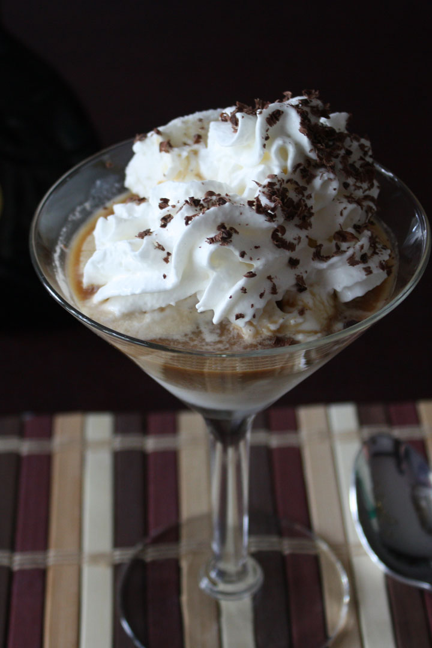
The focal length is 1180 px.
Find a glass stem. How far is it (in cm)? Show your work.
Pixel: (230, 507)
Endpoints: (228, 419), (231, 596)
Size in pixels = √((231 − 228)² + (596 − 419)²) = 177 px
Actual size ≈ 5.8 cm
Distance from the camera = focal length × actual size ÷ size in pixels = 1180 × 5.8 ÷ 177 = 38.7 cm
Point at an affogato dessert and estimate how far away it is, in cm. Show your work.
Pixel: (239, 238)
Endpoints: (79, 306), (374, 179)
Size in pixels = √((374 − 79)² + (306 − 179)²) = 321 px
Actual size ≈ 8.7 cm
Distance from the camera = focal length × actual size ÷ size in pixels = 1180 × 8.7 ÷ 321 = 32.0 cm
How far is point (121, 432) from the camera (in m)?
0.426
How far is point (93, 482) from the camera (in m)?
0.410
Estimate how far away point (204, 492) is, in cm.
41.6
